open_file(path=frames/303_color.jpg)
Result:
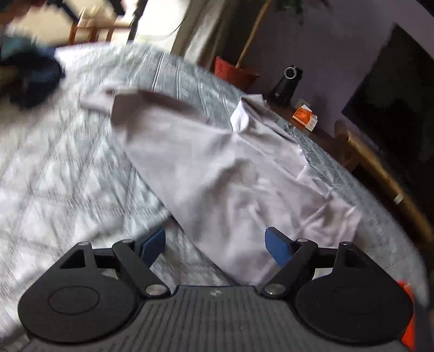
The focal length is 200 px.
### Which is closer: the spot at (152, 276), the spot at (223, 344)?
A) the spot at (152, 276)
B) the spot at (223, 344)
B) the spot at (223, 344)

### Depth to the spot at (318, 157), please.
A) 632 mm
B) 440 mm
B) 440 mm

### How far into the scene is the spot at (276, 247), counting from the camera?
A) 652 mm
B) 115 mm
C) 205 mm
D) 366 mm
B) 115 mm

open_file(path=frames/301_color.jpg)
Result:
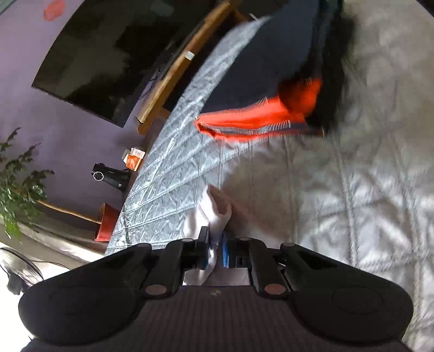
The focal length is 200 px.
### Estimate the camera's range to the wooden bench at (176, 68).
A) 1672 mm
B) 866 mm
B) 866 mm

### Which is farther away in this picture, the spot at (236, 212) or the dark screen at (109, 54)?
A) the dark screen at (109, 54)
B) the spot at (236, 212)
A) the dark screen at (109, 54)

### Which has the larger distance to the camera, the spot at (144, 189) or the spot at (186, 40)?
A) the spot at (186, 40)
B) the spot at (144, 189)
A) the spot at (186, 40)

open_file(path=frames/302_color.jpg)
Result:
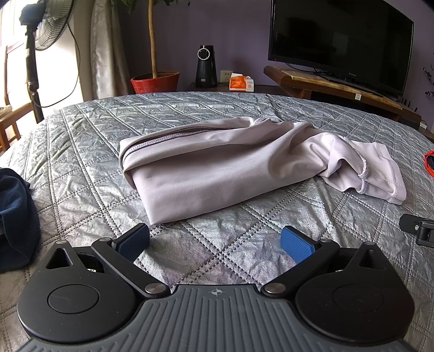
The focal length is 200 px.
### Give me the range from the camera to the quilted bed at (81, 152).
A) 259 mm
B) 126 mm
A) 259 mm

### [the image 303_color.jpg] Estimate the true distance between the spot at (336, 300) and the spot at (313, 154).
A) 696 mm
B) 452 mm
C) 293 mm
B) 452 mm

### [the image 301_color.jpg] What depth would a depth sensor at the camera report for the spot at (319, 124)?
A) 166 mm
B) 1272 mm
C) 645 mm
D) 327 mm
A) 166 mm

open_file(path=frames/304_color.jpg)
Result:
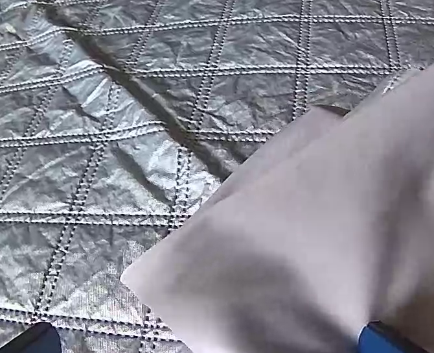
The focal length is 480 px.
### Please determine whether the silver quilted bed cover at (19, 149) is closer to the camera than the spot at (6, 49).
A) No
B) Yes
B) Yes

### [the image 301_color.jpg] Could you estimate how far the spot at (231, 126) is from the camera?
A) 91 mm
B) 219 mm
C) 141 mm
B) 219 mm

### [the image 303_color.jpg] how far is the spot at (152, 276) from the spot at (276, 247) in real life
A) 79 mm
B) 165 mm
A) 79 mm

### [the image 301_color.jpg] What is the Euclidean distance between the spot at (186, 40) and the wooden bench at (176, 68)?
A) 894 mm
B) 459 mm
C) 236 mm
C) 236 mm

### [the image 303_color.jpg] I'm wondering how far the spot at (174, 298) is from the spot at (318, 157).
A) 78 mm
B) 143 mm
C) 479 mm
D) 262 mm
C) 479 mm

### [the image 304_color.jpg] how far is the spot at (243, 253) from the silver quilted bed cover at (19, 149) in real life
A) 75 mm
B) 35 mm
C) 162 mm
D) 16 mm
C) 162 mm

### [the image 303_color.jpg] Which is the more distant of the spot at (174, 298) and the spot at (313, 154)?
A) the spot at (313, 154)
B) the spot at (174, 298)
A) the spot at (313, 154)

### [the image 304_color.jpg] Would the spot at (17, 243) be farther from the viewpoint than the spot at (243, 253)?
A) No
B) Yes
B) Yes

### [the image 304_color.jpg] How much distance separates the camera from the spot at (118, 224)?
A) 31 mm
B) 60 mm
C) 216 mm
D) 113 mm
C) 216 mm

